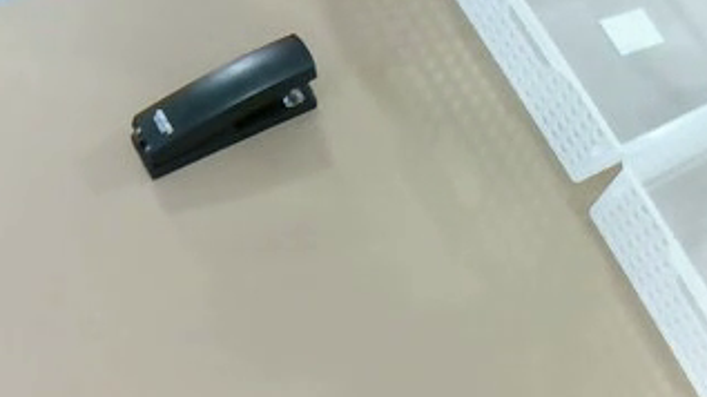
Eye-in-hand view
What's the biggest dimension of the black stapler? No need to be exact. 12 cm
